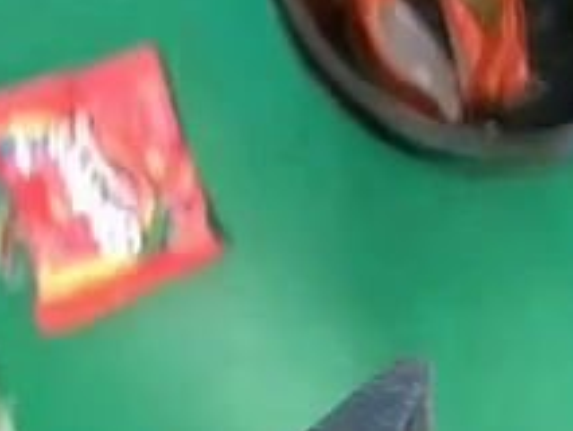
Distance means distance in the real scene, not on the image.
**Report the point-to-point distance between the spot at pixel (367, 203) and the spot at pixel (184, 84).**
8.9 centimetres

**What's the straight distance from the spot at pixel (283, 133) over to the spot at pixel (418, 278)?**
8.2 centimetres

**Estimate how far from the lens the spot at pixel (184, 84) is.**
37.8 centimetres

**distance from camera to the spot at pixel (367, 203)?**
36.9 centimetres

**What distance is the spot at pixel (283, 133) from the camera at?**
37.4 centimetres

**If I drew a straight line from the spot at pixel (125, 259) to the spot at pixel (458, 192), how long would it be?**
13.6 centimetres

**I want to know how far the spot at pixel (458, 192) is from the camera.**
36.5 centimetres

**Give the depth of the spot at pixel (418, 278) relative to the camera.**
36.5 centimetres

